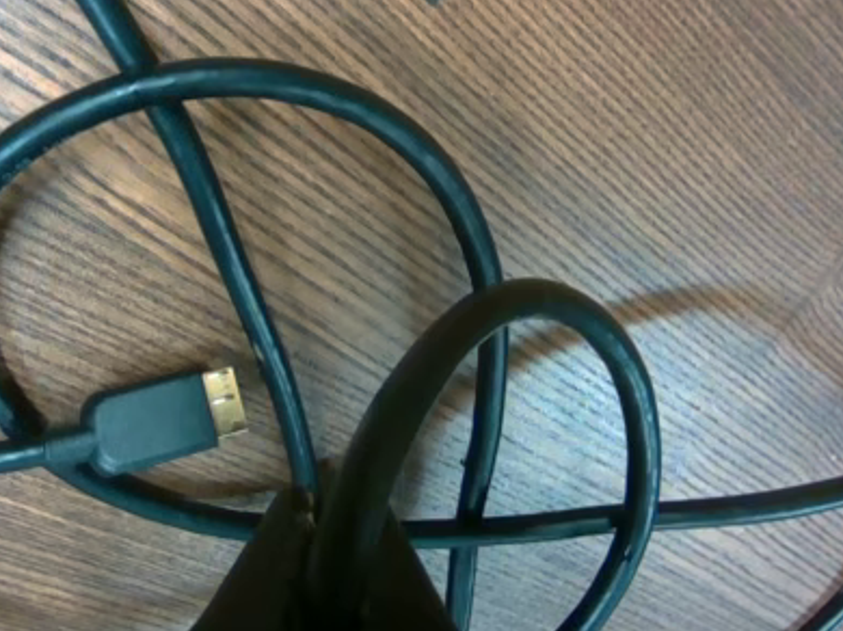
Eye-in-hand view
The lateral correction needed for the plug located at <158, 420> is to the left.
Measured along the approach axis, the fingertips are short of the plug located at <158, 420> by 2.9 cm.
